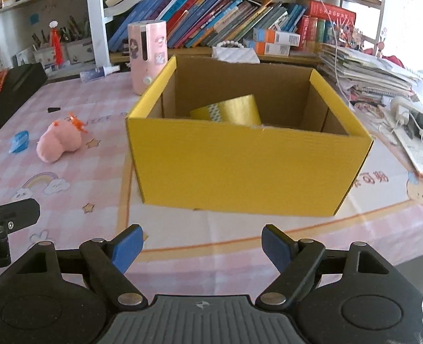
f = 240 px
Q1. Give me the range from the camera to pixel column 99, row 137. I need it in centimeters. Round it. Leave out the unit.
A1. 38

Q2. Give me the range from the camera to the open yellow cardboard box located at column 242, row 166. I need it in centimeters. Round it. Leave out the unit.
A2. 23

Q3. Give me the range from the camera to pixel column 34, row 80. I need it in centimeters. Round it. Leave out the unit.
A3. 56

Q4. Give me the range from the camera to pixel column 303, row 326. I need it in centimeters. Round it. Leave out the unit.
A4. 5

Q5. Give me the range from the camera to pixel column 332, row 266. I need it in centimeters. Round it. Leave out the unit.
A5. 8

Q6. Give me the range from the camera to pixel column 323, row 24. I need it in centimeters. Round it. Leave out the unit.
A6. 70

